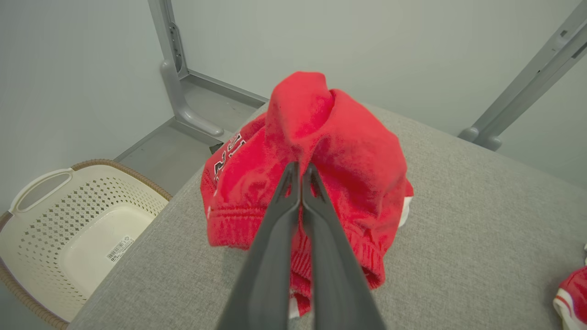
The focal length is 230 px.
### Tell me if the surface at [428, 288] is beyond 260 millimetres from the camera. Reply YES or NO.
NO

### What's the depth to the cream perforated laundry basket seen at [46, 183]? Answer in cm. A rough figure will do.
It's 40 centimetres away.

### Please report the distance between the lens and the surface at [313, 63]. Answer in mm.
The camera is 650 millimetres from the surface at [313, 63].

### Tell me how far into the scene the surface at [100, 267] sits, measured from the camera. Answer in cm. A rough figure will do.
I'd estimate 46 centimetres.

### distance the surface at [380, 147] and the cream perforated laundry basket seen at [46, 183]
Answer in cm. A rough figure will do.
59 centimetres or so.

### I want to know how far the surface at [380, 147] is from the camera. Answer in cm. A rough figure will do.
11 centimetres or so.

